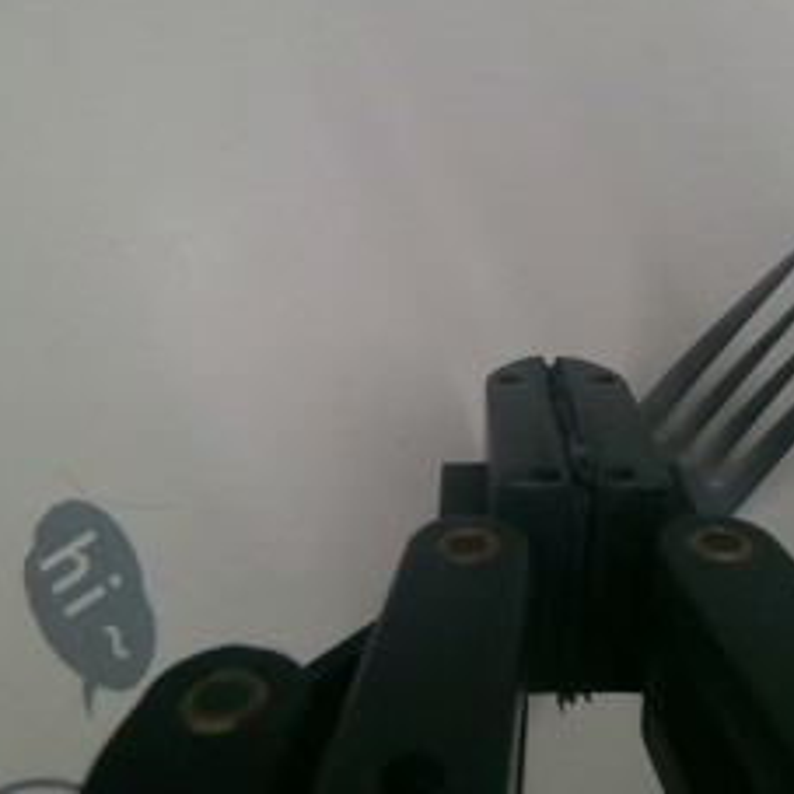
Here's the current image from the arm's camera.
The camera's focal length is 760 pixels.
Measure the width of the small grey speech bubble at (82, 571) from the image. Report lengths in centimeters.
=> About 1.8 centimeters.
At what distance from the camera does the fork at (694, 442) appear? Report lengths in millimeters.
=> About 125 millimeters.
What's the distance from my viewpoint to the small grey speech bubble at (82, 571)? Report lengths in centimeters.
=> About 12.8 centimeters.
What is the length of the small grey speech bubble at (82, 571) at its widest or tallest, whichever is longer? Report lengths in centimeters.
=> About 3.1 centimeters.
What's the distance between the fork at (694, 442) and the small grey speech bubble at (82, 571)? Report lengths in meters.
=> About 0.105 meters.
